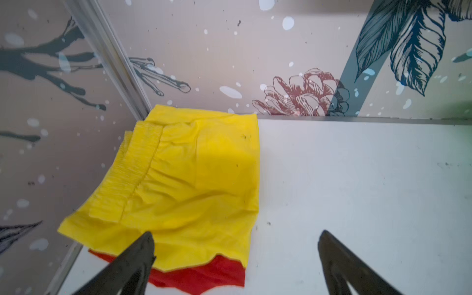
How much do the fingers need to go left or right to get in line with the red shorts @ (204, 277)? Probably 4.3 cm left.
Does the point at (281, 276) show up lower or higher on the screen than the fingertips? The point at (281, 276) is lower in the frame.
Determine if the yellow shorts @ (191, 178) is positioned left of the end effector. yes
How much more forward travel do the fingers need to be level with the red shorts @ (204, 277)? 7.5 cm from the fingertips.
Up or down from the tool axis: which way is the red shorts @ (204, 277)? You'd move down.
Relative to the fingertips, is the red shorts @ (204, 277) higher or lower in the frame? The red shorts @ (204, 277) is lower in the frame.
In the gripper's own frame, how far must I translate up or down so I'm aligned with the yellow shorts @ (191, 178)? It's 11.6 cm down in the gripper's frame.
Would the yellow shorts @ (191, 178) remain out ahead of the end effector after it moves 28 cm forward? no
